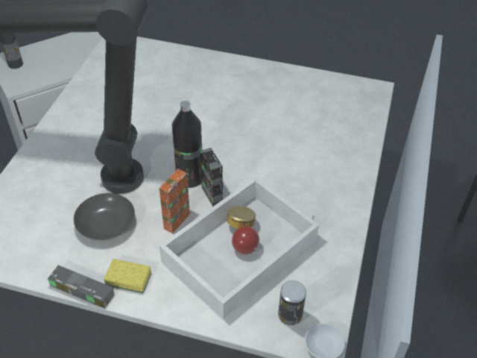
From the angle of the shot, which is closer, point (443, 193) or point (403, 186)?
point (403, 186)

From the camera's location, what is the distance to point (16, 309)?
2.645 meters

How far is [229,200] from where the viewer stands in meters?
1.875

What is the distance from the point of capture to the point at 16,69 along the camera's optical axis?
2506 millimetres

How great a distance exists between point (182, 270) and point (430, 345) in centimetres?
132.0

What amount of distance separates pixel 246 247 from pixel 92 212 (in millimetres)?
497

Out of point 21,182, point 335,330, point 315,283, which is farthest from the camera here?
point 21,182

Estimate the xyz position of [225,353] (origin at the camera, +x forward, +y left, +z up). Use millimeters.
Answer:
(2519, 52, -699)

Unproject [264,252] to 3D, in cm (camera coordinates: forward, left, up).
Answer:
(183.2, -7.5, -21.3)

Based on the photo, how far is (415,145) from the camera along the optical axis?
2095 millimetres

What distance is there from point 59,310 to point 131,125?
110.2 centimetres

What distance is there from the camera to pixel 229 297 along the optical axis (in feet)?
5.389

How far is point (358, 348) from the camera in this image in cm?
254.2

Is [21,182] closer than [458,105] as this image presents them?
Yes

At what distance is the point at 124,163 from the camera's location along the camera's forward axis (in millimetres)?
1891

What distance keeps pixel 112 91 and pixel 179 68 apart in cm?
74.5

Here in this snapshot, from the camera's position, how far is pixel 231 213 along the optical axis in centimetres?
184.3
